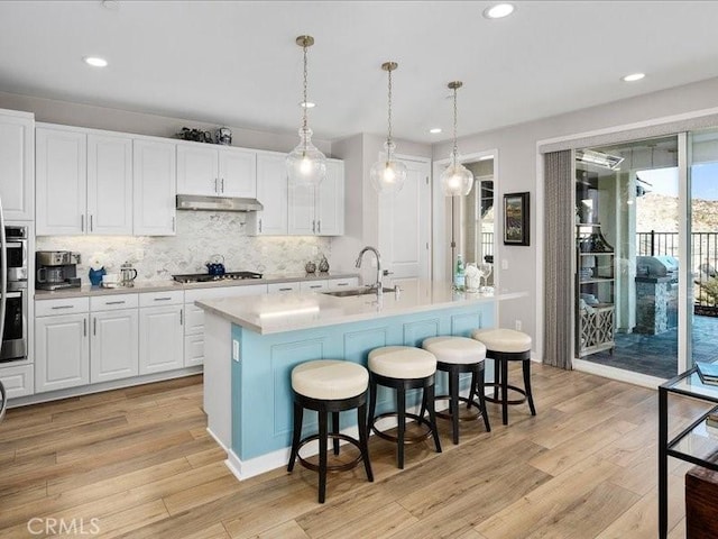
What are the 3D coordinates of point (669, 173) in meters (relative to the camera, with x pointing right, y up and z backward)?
(2.85, 0.88, -4.09)

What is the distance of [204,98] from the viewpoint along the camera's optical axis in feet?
13.8

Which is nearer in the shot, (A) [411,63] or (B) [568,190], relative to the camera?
(A) [411,63]

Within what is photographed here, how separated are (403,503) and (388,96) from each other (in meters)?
3.36

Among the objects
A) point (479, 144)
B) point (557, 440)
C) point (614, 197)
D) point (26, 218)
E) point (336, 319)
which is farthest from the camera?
point (479, 144)

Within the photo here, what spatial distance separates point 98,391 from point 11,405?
2.07 ft

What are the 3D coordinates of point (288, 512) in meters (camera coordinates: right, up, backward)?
(-0.36, -1.24, -2.28)

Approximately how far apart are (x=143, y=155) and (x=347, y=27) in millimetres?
2674

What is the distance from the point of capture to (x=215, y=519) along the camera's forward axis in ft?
7.30

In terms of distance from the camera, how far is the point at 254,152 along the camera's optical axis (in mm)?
5137

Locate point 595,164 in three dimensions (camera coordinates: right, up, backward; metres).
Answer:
(2.50, 1.11, -4.71)

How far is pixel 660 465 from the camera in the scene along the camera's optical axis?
6.66 feet

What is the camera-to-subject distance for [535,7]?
8.50 feet

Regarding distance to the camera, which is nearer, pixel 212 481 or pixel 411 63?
pixel 212 481

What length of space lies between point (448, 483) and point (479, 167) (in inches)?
237

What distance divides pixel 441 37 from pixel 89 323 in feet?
12.2

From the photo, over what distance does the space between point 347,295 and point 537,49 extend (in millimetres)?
2287

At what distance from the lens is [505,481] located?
258 centimetres

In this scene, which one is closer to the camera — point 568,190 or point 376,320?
point 376,320

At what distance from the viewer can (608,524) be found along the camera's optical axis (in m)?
2.20

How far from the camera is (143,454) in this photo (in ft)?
9.50

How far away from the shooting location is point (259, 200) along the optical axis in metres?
5.23

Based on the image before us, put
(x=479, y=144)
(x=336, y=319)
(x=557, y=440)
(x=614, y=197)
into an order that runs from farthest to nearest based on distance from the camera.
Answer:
(x=479, y=144)
(x=614, y=197)
(x=557, y=440)
(x=336, y=319)
